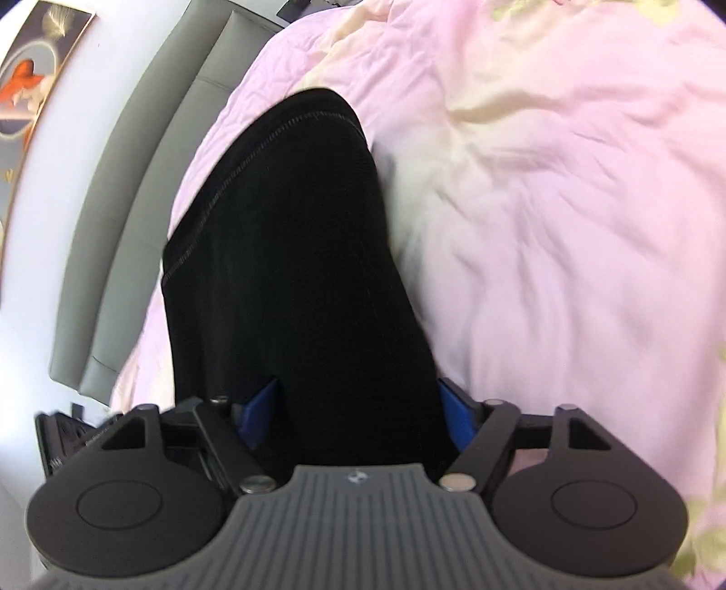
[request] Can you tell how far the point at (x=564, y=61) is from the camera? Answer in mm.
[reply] 175 mm
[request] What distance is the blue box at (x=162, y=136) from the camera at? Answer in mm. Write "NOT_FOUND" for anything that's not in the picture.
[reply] NOT_FOUND
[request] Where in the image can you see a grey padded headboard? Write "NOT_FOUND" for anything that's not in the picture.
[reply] (x=136, y=181)
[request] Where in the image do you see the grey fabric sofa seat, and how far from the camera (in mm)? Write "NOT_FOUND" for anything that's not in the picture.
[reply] NOT_FOUND
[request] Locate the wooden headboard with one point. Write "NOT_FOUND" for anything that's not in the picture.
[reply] NOT_FOUND
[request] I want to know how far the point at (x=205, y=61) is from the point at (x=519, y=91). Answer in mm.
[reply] 1287 mm
